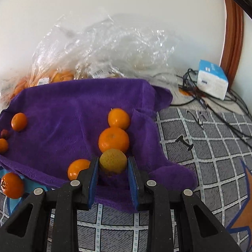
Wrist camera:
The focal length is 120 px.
The yellow-green citrus near (113, 160) lies at roughly 11 cm from the camera.
Looking at the blue-white box near (212, 81) and the grey checked bedspread near (200, 152), the one further back is the blue-white box.
